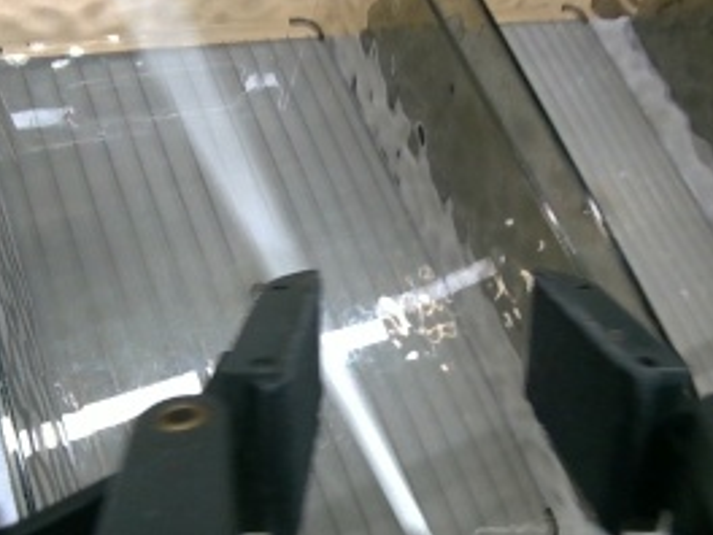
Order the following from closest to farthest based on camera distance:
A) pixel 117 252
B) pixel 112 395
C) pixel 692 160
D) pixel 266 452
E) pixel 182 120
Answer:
pixel 266 452 < pixel 112 395 < pixel 117 252 < pixel 182 120 < pixel 692 160

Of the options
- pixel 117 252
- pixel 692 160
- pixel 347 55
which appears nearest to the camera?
pixel 117 252

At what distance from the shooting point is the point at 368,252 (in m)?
0.242

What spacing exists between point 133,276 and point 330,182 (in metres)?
0.089

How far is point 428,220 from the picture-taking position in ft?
0.810

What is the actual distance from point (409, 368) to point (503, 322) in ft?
0.132

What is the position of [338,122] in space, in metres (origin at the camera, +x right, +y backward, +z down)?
(-0.008, -0.266, -0.065)

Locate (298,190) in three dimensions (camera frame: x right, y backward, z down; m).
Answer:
(-0.024, -0.245, -0.032)

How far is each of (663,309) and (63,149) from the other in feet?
0.886

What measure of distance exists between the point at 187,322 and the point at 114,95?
0.333 ft

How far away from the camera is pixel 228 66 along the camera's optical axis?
26.2cm

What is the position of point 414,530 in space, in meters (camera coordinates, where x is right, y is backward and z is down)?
(0.020, -0.203, 0.092)

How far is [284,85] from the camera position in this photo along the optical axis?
266 mm

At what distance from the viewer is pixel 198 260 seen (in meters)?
0.221

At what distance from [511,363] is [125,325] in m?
0.143

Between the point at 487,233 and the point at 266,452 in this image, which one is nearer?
the point at 266,452

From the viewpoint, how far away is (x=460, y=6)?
210mm

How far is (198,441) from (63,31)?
232 millimetres

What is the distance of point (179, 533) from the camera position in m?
0.052

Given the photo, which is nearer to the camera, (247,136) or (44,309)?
(44,309)

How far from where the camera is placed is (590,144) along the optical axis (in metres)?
0.306

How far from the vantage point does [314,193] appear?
247mm

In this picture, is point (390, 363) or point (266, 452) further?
point (390, 363)
